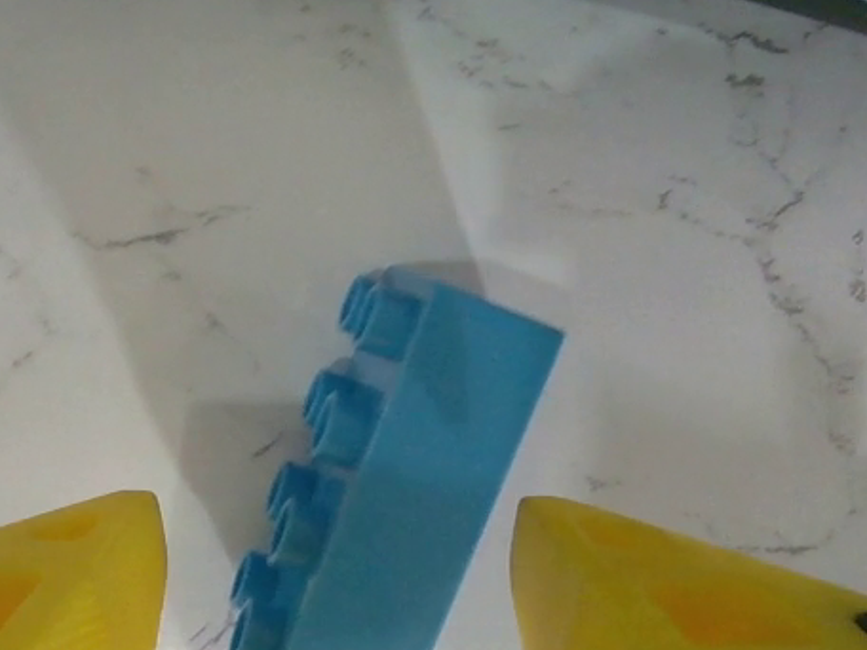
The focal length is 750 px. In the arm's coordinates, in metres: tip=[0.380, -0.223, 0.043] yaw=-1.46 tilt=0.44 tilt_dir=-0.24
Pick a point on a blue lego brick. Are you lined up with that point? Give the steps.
Blue lego brick: pixel (417, 420)
Going straight down, the gripper lands at: (333, 518)
Error right in the image ≈ 0.011 m
Error up in the image ≈ 0.013 m
Image right, in the arm's axes = (cos(yaw), sin(yaw)) = (cos(-1.46), sin(-1.46)) = (0.111, -0.994)
Image up, in the arm's axes = (-sin(yaw), cos(yaw)) = (0.994, 0.111)
Move = error right × image right + error up × image up = 0.011 × (0.111, -0.994) + 0.013 × (0.994, 0.111) = (0.014, -0.009) m
New position = tip + move = (0.380, -0.223) + (0.014, -0.009) = (0.394, -0.232) m
Length of the move = √(0.014² + (-0.009)²) = 0.017 m
Lined up (within 0.02 m)? 0.017 < 0.02, so yes
